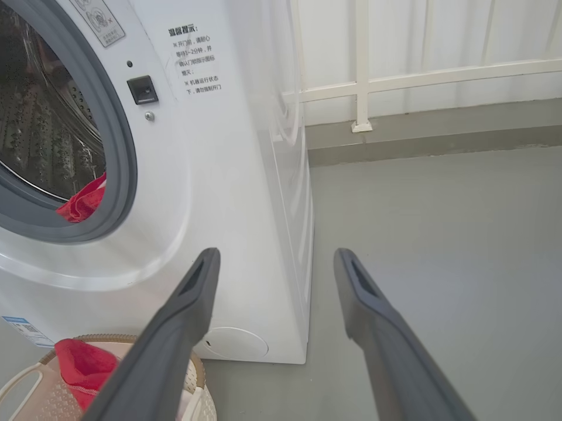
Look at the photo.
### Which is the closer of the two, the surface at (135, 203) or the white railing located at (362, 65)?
the surface at (135, 203)

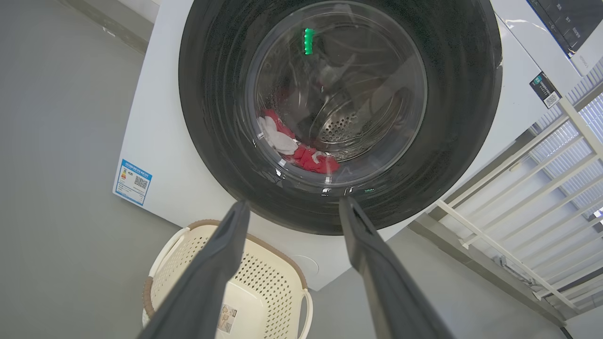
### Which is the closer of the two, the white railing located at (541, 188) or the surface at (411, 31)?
the surface at (411, 31)

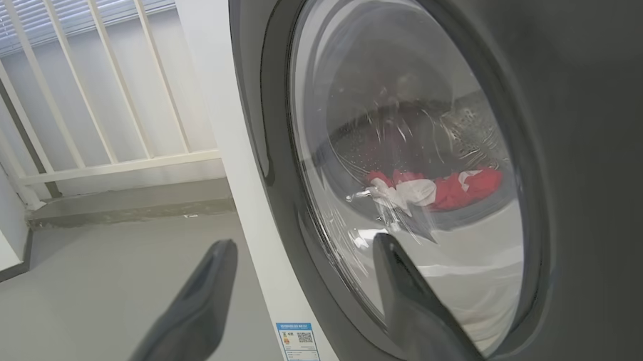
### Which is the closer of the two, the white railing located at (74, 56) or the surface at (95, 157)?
the white railing located at (74, 56)

